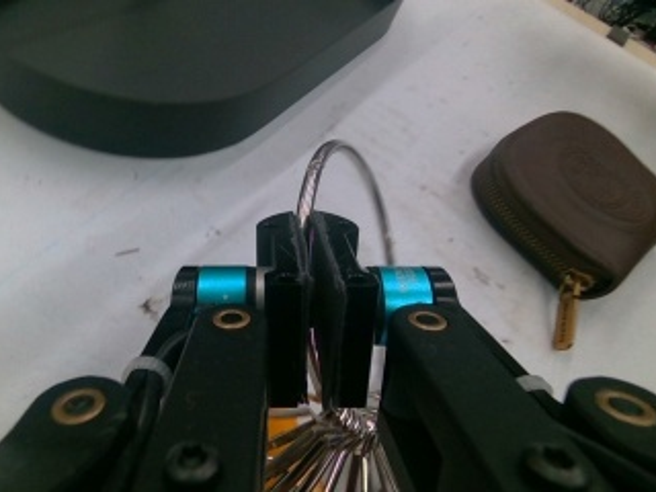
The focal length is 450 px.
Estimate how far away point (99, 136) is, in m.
0.17
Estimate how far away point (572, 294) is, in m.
0.20
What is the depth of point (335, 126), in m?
0.23
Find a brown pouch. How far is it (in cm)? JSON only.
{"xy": [572, 199], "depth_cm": 20.7}
